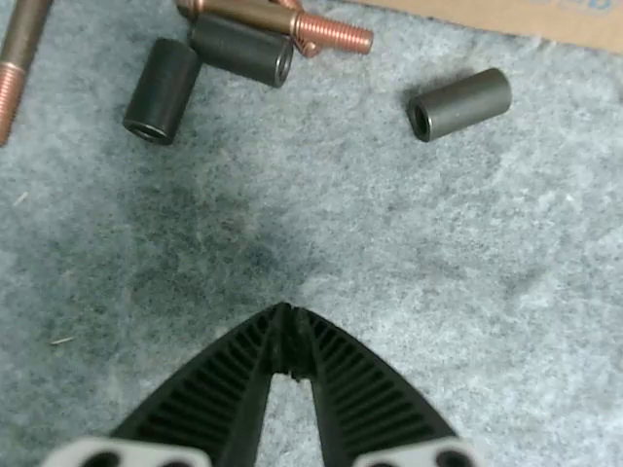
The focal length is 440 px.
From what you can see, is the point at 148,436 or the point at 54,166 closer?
the point at 148,436

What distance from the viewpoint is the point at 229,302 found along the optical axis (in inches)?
6.00

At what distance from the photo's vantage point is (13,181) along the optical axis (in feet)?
0.518

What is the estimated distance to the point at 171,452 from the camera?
70 mm

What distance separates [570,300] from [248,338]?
119mm

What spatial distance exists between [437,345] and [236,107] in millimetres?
115

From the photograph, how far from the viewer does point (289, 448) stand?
14.7 centimetres

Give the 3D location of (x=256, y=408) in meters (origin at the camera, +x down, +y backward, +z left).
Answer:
(0.039, -0.099, 0.015)

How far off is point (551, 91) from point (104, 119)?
6.85 inches

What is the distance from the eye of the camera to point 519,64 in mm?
178

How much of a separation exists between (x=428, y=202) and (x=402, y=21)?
0.076 m

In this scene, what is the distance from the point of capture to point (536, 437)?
0.492 feet

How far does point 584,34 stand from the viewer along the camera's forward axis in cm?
17.1

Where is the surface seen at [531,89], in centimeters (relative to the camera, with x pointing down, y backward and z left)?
(-5.8, -17.6, -8.3)

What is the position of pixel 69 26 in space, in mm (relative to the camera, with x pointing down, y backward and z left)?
(-80, -170, 98)

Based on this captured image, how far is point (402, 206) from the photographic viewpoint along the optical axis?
0.164m

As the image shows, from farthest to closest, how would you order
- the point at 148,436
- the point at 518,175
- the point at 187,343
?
the point at 518,175, the point at 187,343, the point at 148,436

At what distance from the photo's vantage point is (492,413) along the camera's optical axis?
0.494ft

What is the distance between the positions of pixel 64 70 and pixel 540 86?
7.31 inches

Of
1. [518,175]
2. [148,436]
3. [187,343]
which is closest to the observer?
[148,436]

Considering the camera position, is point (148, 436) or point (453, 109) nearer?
point (148, 436)

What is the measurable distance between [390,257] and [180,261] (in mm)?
75

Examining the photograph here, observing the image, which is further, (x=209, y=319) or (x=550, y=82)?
(x=550, y=82)
